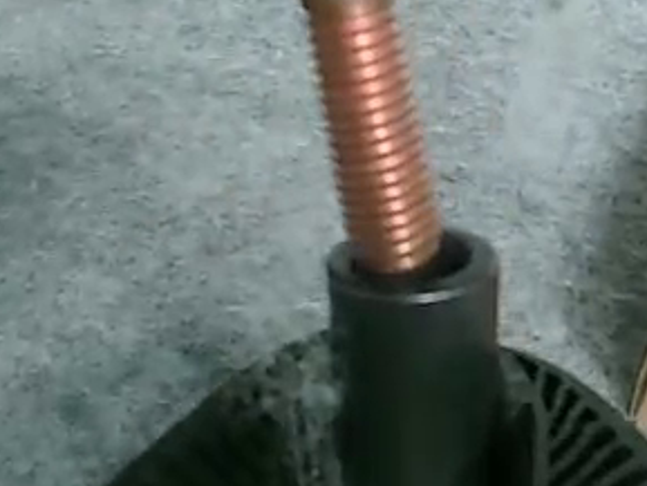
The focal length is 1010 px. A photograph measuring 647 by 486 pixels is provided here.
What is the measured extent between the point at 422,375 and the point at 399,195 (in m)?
0.02

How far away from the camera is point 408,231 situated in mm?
101

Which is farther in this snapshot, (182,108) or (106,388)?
(182,108)

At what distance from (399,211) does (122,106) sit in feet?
0.72

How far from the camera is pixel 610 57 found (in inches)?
13.47

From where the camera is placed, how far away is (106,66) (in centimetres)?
32.1

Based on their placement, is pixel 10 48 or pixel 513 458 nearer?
pixel 513 458

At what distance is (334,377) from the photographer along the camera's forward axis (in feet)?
0.36

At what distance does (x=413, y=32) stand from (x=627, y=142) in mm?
87

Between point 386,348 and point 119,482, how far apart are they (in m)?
0.03

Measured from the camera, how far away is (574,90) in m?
0.33

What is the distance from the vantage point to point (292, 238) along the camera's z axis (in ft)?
0.89

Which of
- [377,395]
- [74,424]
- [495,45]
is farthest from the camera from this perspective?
[495,45]

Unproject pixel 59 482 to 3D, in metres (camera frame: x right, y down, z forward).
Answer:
(-0.053, 0.048, 0.220)

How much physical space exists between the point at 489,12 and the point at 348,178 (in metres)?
0.28

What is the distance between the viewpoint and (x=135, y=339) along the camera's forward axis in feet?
0.81

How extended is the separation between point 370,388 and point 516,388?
0.02m

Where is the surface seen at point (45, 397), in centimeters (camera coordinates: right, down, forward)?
(-5.9, 3.3, 23.4)

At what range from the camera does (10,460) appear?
22.4 cm

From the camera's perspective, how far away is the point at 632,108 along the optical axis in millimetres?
321

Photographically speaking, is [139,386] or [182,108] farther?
[182,108]

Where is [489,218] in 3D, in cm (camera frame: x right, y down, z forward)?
(4.6, -0.7, 27.9)

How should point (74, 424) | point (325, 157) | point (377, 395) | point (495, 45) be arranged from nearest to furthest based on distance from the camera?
point (377, 395)
point (74, 424)
point (325, 157)
point (495, 45)
